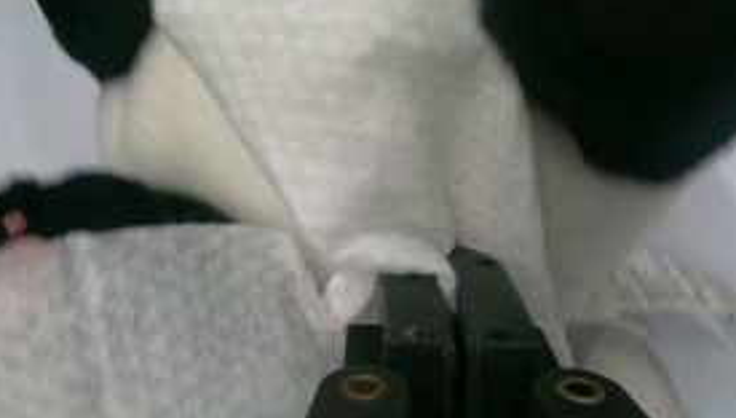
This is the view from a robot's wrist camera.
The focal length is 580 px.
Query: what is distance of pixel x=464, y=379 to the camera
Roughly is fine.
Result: 3 inches
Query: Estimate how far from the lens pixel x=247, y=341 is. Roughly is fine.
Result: 4 inches
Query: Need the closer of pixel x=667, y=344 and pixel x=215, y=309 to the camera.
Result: pixel x=215, y=309
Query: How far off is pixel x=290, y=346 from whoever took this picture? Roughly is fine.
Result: 4 inches
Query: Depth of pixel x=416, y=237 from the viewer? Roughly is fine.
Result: 4 inches
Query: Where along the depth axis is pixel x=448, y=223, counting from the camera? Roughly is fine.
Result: 4 inches
